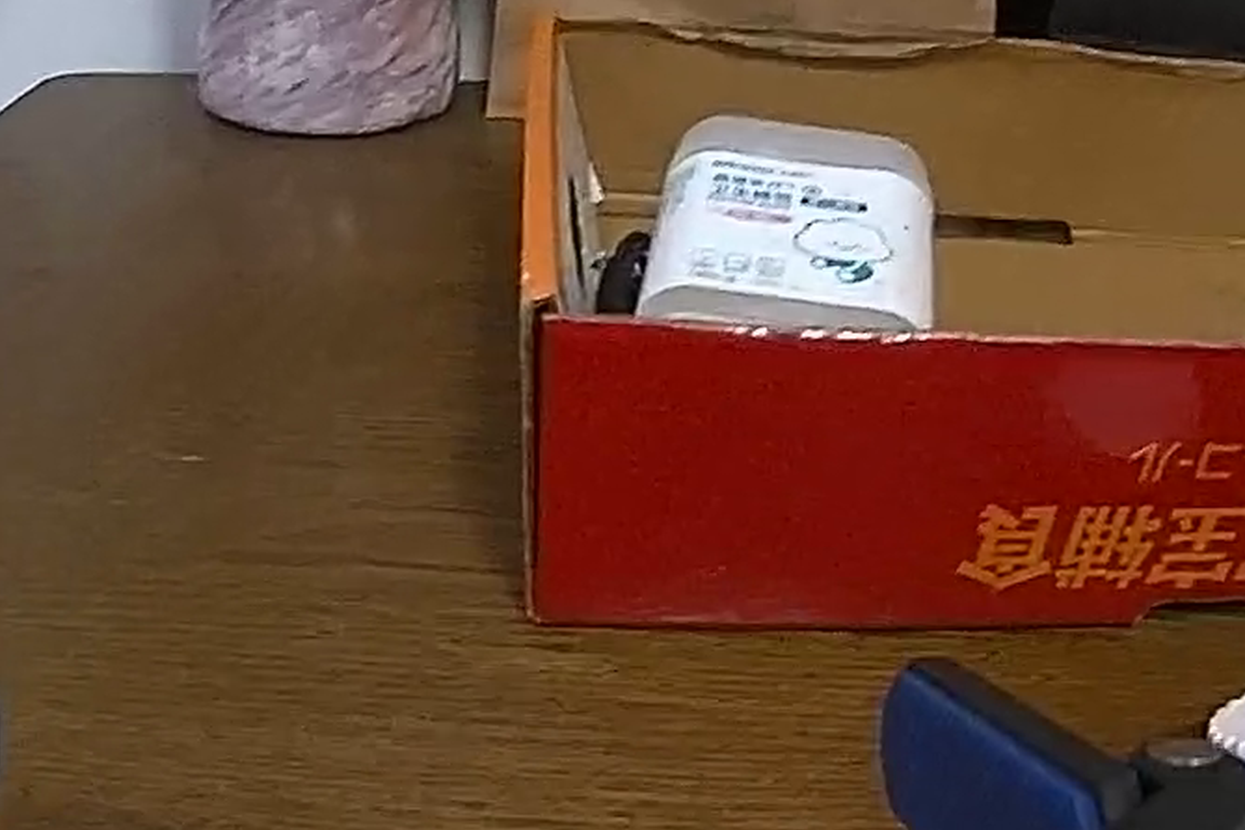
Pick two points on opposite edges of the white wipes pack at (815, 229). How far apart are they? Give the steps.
Real size ≈ 6.4 cm
Edge pixels: (657, 215), (933, 240)
Apparent size = √((933 - 657)² + (240 - 215)²) = 277 px
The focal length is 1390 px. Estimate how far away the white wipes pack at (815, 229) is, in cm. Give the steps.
Distance from the camera = focal length · real size / apparent size = 1390 · 6.4 / 277 = 32.1 cm
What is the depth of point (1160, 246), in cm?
46.8
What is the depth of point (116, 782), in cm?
24.2
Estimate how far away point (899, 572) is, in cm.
26.9
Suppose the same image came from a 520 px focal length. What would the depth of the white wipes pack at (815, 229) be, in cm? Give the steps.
Distance from the camera = focal length · real size / apparent size = 520 · 6.4 / 277 = 12.0 cm
